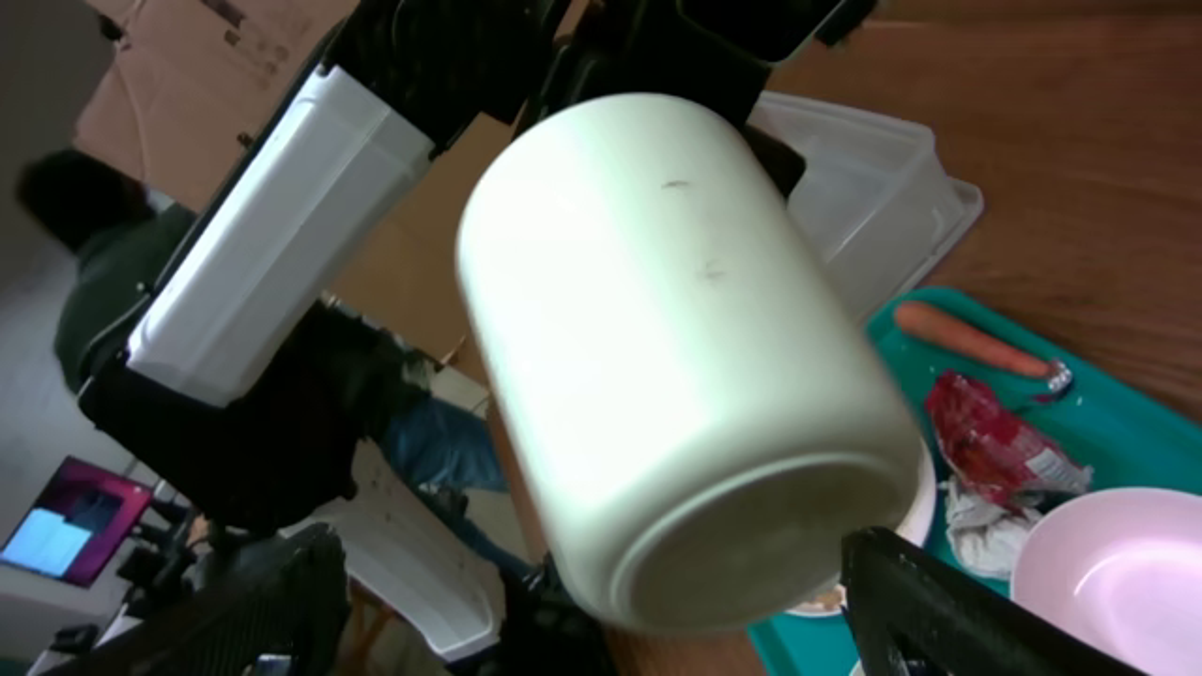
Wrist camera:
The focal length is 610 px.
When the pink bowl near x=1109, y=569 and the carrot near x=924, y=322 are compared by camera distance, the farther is the carrot.
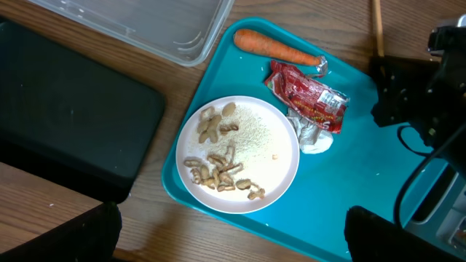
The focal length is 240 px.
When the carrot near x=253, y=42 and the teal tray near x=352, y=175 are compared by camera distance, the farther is the teal tray.
